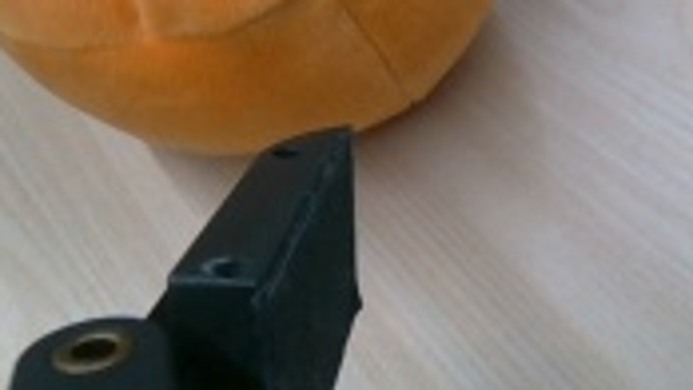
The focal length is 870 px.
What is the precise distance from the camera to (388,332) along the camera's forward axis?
0.191m

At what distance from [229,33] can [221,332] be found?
0.319ft

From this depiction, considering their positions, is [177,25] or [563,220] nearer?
[177,25]

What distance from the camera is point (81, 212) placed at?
234 millimetres

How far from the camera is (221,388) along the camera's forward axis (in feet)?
0.244

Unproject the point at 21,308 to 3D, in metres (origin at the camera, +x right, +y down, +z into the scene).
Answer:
(-0.076, 0.027, 0.223)

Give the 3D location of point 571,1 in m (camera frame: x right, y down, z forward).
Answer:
(0.061, -0.052, 0.226)

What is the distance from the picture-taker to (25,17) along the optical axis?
167mm

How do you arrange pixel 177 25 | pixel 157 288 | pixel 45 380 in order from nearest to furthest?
pixel 45 380 → pixel 177 25 → pixel 157 288

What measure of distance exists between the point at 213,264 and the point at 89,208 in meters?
0.167

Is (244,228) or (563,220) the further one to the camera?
(563,220)

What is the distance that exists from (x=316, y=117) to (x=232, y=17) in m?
0.031

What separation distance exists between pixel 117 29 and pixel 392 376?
0.088m

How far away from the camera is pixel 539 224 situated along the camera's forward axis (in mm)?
194

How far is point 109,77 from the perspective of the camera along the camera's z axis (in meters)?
0.171

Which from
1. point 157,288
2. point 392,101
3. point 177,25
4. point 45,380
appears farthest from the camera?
point 157,288

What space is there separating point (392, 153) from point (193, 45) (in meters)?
0.069

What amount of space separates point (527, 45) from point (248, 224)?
156 mm

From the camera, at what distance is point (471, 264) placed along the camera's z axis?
19.3cm

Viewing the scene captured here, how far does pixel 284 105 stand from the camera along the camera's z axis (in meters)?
0.175

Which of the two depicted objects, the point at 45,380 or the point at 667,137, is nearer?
the point at 45,380

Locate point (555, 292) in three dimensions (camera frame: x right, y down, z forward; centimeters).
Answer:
(4.5, 2.1, 18.4)

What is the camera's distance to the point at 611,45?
0.703ft
